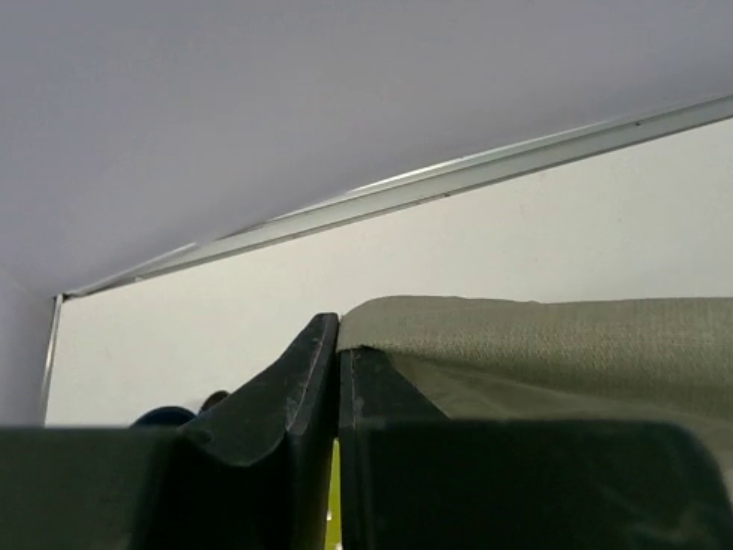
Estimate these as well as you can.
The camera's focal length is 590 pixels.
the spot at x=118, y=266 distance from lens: 74.0 cm.
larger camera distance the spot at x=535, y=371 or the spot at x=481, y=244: The spot at x=481, y=244.
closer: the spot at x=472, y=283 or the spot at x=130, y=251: The spot at x=472, y=283.
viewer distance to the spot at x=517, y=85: 61.6 cm.
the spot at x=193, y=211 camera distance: 69.6 cm.
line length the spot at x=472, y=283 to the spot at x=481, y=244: 4.9 cm.
